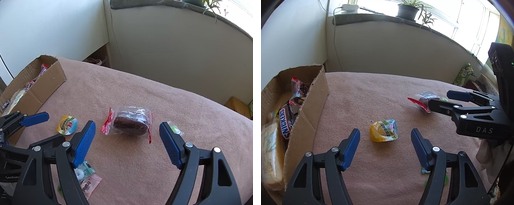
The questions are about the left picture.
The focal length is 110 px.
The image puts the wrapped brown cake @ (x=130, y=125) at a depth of 14.1 centimetres.
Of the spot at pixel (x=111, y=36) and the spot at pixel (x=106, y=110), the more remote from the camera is the spot at pixel (x=111, y=36).
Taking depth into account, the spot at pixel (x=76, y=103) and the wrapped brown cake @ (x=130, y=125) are 12.6 centimetres apart.
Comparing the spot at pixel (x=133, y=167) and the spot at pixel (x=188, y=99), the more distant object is the spot at pixel (x=188, y=99).
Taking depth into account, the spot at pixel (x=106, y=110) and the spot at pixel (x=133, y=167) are 10.7 centimetres apart.
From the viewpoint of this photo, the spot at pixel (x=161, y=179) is 11.6 centimetres away.
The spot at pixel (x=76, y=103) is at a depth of 20.3 centimetres.
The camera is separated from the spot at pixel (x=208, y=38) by 33.2 centimetres.
